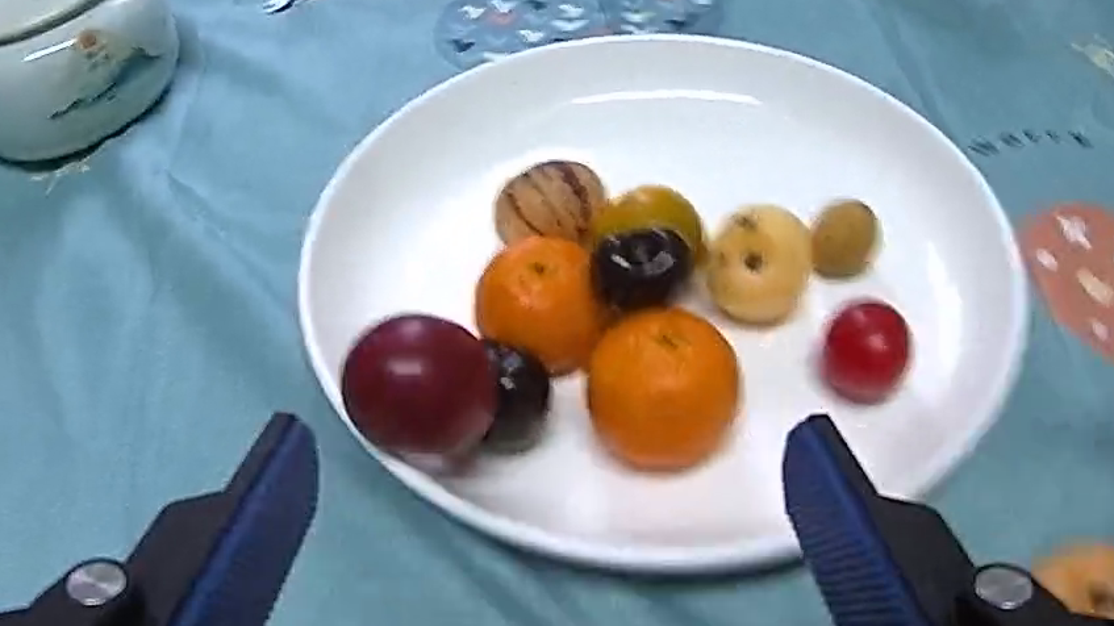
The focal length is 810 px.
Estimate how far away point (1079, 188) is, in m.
0.326
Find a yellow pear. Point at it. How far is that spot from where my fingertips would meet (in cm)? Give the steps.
Where the fingertips would meet: at (545, 422), depth ≈ 13.1 cm
Yellow pear: at (759, 261), depth ≈ 25.8 cm
Forward = object depth - fingertip depth = 25.8 - 13.1 = 12.7 cm
Right of the fingertips ≈ 6.9 cm
Down from the fingertips ≈ -1.9 cm
Straight-line distance = sqrt(forward^2 + right^2 + down^2) = sqrt(12.7^2 + 6.9^2 + (-1.9)^2) = 14.6 cm
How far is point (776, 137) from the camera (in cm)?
34.7
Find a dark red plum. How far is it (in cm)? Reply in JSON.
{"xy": [420, 388], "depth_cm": 19.6}
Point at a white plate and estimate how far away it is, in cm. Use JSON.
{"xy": [680, 116], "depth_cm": 35.9}
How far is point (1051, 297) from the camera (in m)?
0.278
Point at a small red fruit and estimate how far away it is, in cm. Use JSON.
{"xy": [867, 349], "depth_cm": 23.4}
